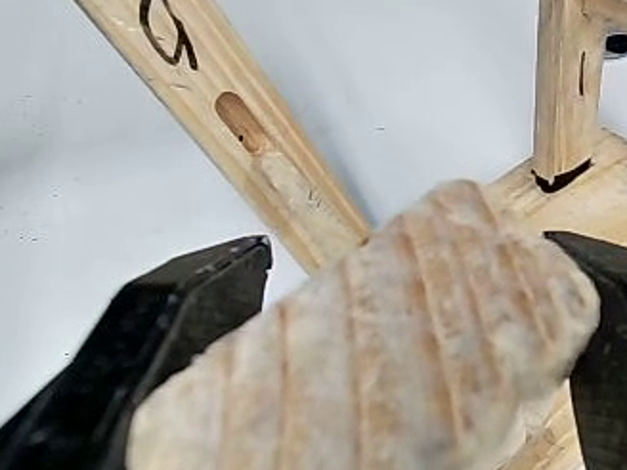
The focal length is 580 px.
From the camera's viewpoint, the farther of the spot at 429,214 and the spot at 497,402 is the spot at 429,214.
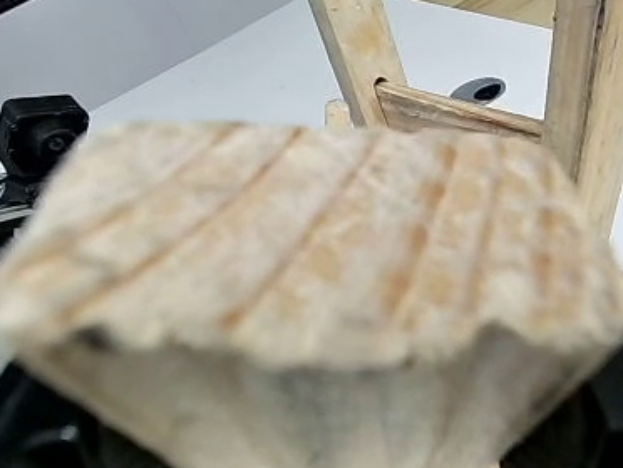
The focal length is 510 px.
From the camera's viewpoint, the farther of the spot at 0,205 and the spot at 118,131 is the spot at 0,205.
